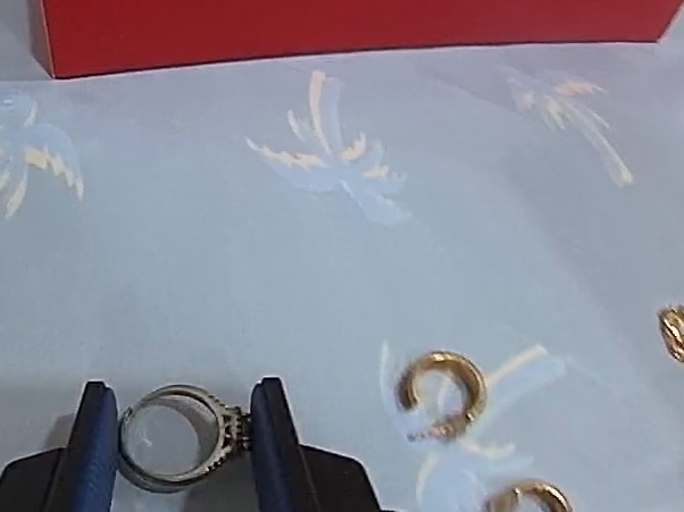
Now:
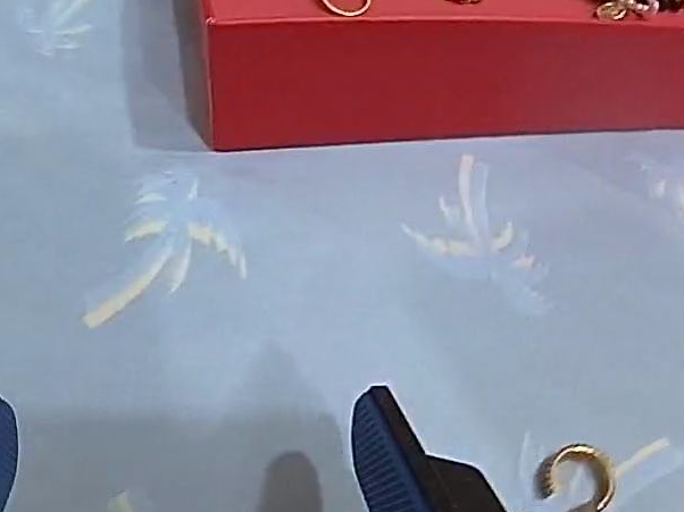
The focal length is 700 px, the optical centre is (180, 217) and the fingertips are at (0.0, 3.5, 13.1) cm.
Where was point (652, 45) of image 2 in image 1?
out of view
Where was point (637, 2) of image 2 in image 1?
out of view
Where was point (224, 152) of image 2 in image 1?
[65, 79]
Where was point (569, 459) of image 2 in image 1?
[433, 368]
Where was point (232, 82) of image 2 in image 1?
[66, 4]
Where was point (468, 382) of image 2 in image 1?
[320, 294]
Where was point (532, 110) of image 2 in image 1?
[390, 26]
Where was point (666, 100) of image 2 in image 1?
[533, 14]
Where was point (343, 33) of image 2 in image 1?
out of view
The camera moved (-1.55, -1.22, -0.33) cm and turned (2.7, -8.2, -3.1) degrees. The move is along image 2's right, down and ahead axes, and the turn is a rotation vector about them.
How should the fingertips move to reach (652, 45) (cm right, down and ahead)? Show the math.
Same point in image 1: out of view, so can't triangulate
Depth ≈ 17.4 cm
Right of the camera ≈ 14.5 cm
Down from the camera ≈ -5.3 cm
Offset = (right, down, depth) − fingertips = (14.5, -5.3, 17.4) − (0.0, 3.5, 13.1) = (14.5, -8.8, 4.3) cm
Between the fingers? no
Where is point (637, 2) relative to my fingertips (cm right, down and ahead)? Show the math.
Same point in image 1: out of view, so can't triangulate
Depth ≈ 23.8 cm
Right of the camera ≈ 19.3 cm
Down from the camera ≈ -9.0 cm
Offset = (right, down, depth) − fingertips = (19.3, -9.0, 23.8) − (0.0, 3.5, 13.1) = (19.3, -12.5, 10.7) cm
Between the fingers? no
